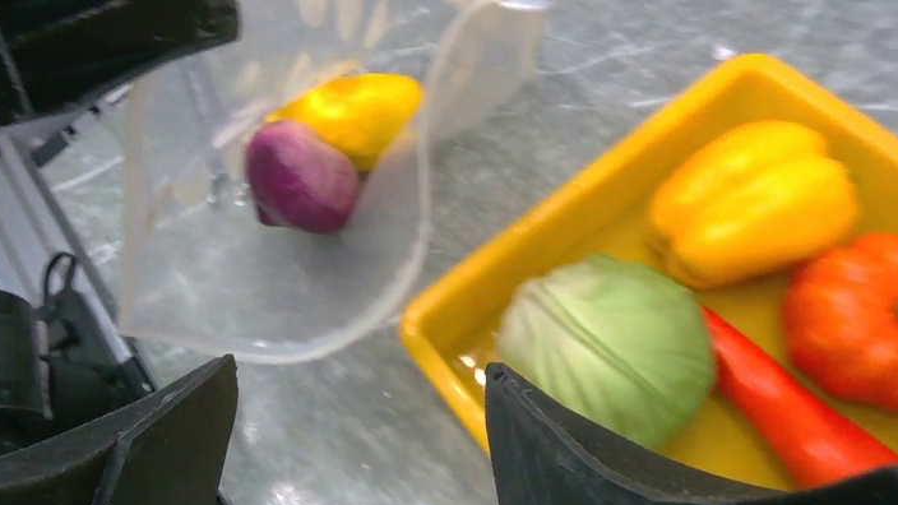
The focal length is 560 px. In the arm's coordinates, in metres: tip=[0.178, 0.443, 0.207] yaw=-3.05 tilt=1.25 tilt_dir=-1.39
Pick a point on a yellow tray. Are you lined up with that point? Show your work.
Yellow tray: pixel (584, 222)
Going straight down, the gripper lands at: (454, 452)
Gap right in the picture ≈ 0.085 m
Gap up in the picture ≈ 0.122 m
Picture right, in the arm's axes = (cos(yaw), sin(yaw)) = (cos(-3.05), sin(-3.05)) = (-0.996, -0.091)
Picture up, in the arm's axes = (-sin(yaw), cos(yaw)) = (0.091, -0.996)
Move = gap right × picture right + gap up × picture up = 0.085 × (-0.996, -0.091) + 0.122 × (0.091, -0.996) = (-0.074, -0.129) m
Goal = tip + move = (0.178, 0.443) + (-0.074, -0.129) = (0.104, 0.314) m
Distance to move = √((-0.074)² + (-0.129)²) = 0.149 m
Lined up (within 0.02 m)? 0.149 ≥ 0.02, so no
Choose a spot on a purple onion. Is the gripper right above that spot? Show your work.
Purple onion: pixel (299, 171)
Going straight down, the gripper lands at: (454, 452)
Gap right in the picture ≈ -0.067 m
Gap up in the picture ≈ 0.144 m
Picture right, in the arm's axes = (cos(yaw), sin(yaw)) = (cos(-3.05), sin(-3.05)) = (-0.996, -0.091)
Picture up, in the arm's axes = (-sin(yaw), cos(yaw)) = (0.091, -0.996)
Move = gap right × picture right + gap up × picture up = -0.067 × (-0.996, -0.091) + 0.144 × (0.091, -0.996) = (0.080, -0.137) m
Goal = tip + move = (0.178, 0.443) + (0.080, -0.137) = (0.258, 0.306) m
Distance to move = √(0.080² + (-0.137)²) = 0.159 m
Lined up (within 0.02 m)? 0.159 ≥ 0.02, so no
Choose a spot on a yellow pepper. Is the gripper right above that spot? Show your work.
Yellow pepper: pixel (753, 207)
Going straight down, the gripper lands at: (454, 452)
Gap right in the picture ≈ 0.157 m
Gap up in the picture ≈ 0.102 m
Picture right, in the arm's axes = (cos(yaw), sin(yaw)) = (cos(-3.05), sin(-3.05)) = (-0.996, -0.091)
Picture up, in the arm's axes = (-sin(yaw), cos(yaw)) = (0.091, -0.996)
Move = gap right × picture right + gap up × picture up = 0.157 × (-0.996, -0.091) + 0.102 × (0.091, -0.996) = (-0.147, -0.116) m
Goal = tip + move = (0.178, 0.443) + (-0.147, -0.116) = (0.031, 0.327) m
Distance to move = √((-0.147)² + (-0.116)²) = 0.187 m
Lined up (within 0.02 m)? 0.187 ≥ 0.02, so no
